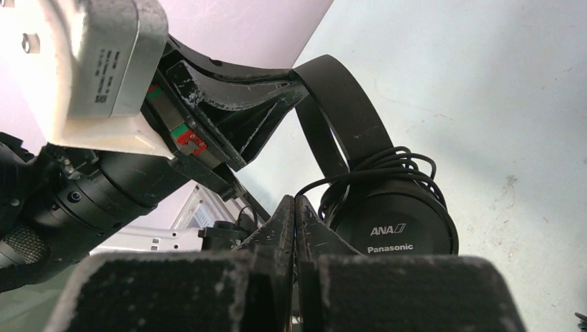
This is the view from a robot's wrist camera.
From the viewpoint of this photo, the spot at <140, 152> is five inches away.
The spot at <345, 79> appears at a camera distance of seven inches.
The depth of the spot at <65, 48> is three inches.
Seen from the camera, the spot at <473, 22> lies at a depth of eighteen inches.
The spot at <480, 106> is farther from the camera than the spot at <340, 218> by ten inches.
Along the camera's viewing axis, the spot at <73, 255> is six inches out.
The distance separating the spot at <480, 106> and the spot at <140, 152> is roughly seventeen inches.
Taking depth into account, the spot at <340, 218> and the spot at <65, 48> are five inches apart.
